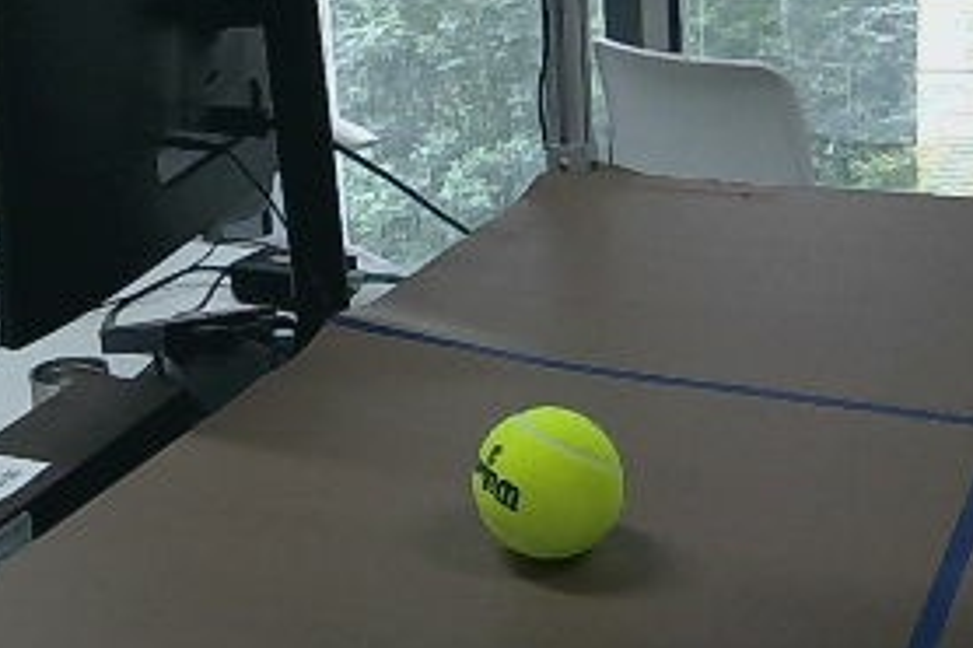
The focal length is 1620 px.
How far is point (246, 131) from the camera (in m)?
1.238
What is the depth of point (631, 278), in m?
1.087
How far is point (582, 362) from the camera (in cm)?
95.7
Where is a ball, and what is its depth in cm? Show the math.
Pixel: (547, 474)
Endpoints: (474, 483), (624, 483)
Size in the image = 624 − 474 = 150 px
Real size ≈ 6.7 cm
Distance = focal length × real size ÷ size in the image = 1620 × 6.7 ÷ 150 = 72.4 cm
